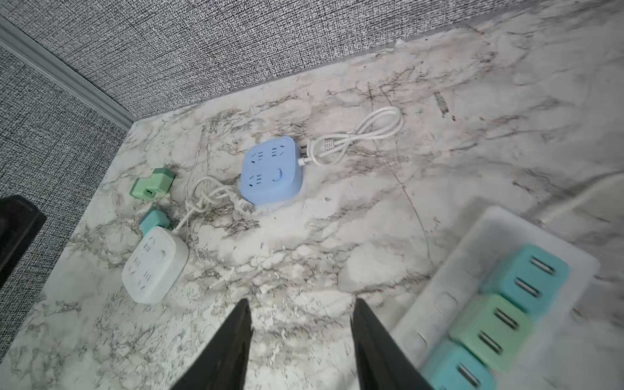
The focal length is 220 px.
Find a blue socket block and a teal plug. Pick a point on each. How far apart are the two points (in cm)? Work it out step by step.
Blue socket block: pixel (527, 278), depth ≈ 14.8 cm
Teal plug: pixel (154, 218), depth ≈ 41.1 cm
Gap in the image plane ≈ 43.4 cm
Depth gap = 41.1 − 14.8 = 26.3 cm
Total distance = √(gap in the image plane² + depth gap²) = √(43.4² + 26.3²) = 50.7 cm
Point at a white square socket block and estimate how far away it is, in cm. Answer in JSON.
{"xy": [154, 264], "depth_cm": 35.4}
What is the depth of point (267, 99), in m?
0.487
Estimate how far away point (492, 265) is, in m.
0.217
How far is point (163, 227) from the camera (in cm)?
41.3
